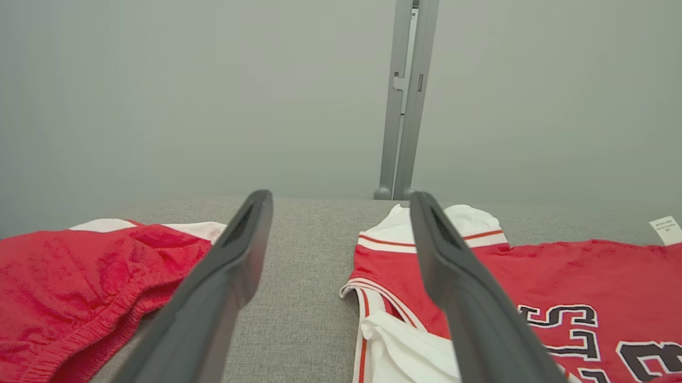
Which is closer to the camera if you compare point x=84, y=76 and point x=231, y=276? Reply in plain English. Point x=231, y=276 sits closer.
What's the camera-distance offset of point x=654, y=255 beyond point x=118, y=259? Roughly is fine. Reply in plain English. Depth difference is 4 in.
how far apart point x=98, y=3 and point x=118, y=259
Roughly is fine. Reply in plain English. I get 25 in.
